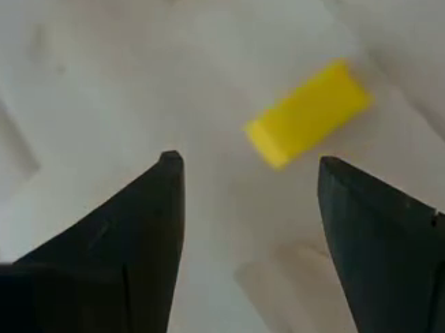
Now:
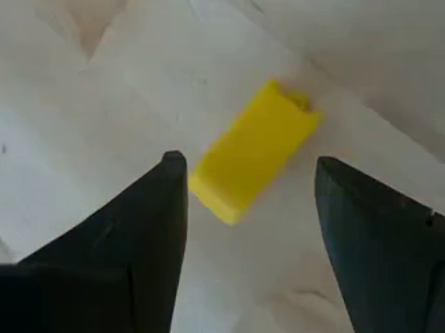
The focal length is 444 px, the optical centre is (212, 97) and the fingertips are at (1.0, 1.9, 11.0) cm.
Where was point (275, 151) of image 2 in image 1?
[328, 117]
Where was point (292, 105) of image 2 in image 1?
[350, 84]
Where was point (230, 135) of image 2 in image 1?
[289, 100]
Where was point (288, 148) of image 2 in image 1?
[340, 117]
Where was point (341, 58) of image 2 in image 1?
[396, 56]
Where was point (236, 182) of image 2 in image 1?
[289, 135]
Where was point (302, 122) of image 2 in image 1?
[355, 98]
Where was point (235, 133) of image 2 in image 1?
[294, 99]
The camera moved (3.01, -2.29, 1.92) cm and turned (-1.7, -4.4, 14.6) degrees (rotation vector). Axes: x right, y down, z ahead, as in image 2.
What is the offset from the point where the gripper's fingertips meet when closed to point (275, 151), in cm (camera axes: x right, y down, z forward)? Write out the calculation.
In image 1: (328, 117)
Lens distortion: small
Corrected for the turn = (328, 117) rotated by (1.7, 4.4, -14.6) degrees = (365, 69)
Disparity in x = 365 - 275 = 90 px
Pixels from centre = 365 - 212 = 153 px
Depth = (focal length * move right - pixels from centre * move ahead) / disparity = (444 * 3.01 - 153 * 1.92) / 90 = (1336.44 - 293.76) / 90 = 1042.68 / 90 = 11.6 cm
Right of the camera = (x - centre x) * depth / focal length = (275 - 212) * 11.6 / 444 = 1.6 cm
Down from the camera = (y - centre y) * depth / focal length = (151 - 97) * 11.6 / 444 = 1.4 cm
From the fingertips = (right, down, depth) - fingertips = (1.6, 1.4, 11.6) - (1.0, 1.9, 11.0) = (0.6, -0.5, 0.6) cm
Would the fingertips close on that exact spot? maybe
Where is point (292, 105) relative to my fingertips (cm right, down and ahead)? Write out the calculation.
In image 1: (350, 84)
Lens distortion: small
Corrected for the turn = (350, 84) rotated by (1.7, 4.4, -14.6) degrees = (379, 31)
Disparity in x = 379 - 292 = 87 px
Pixels from centre = 379 - 212 = 167 px
Depth = (focal length * move right - pixels from centre * move ahead) / disparity = (444 * 3.01 - 167 * 1.92) / 87 = (1336.44 - 320.64) / 87 = 1015.8 / 87 = 11.7 cm
Right of the camera = (x - centre x) * depth / focal length = (292 - 212) * 11.7 / 444 = 2.1 cm
Down from the camera = (y - centre y) * depth / focal length = (105 - 97) * 11.7 / 444 = 0.2 cm
From the fingertips = (right, down, depth) - fingertips = (2.1, 0.2, 11.7) - (1.0, 1.9, 11.0) = (1.1, -1.7, 0.7) cm
Would the fingertips close on that exact spot? maybe
